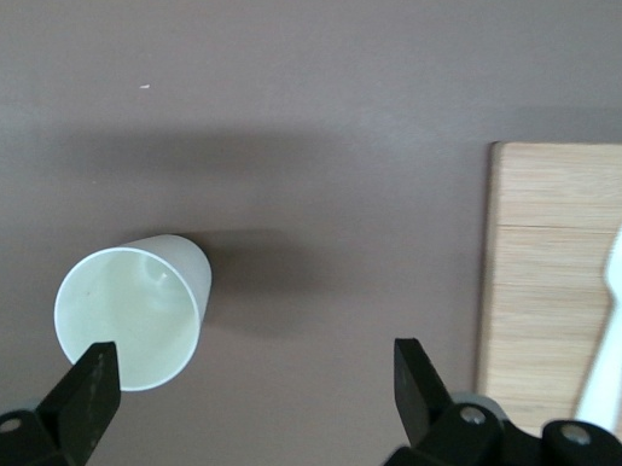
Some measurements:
Question: in gripper frame, up/down to the wooden cutting board @ (562, 197), in cm? A rough figure will do.
Answer: up 3

Question: How far is the cup @ (137, 296) from the end of the gripper fingers, in cm? A rough figure will do. Just the number.
Answer: 17

Question: How far left/right must the TCP travel to sit in line with the wooden cutting board @ (562, 197), in cm? A rough figure will do.
Answer: right 18

Question: Along the gripper's axis, how far is the wooden cutting board @ (562, 197) ahead of the jaws, in cm? A rough figure will do. Just the number.
Answer: 12

